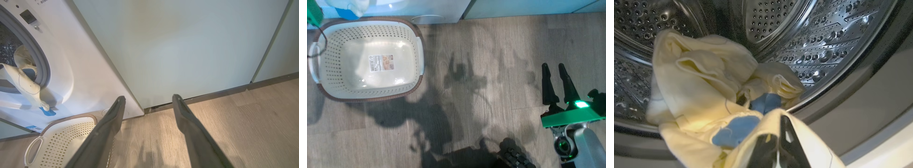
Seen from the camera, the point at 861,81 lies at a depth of seventeen centimetres.
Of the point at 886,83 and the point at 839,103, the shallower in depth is the point at 886,83.
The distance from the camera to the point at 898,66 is fourteen centimetres.
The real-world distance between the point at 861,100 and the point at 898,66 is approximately four centimetres.
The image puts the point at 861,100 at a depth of sixteen centimetres.
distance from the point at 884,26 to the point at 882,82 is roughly five centimetres
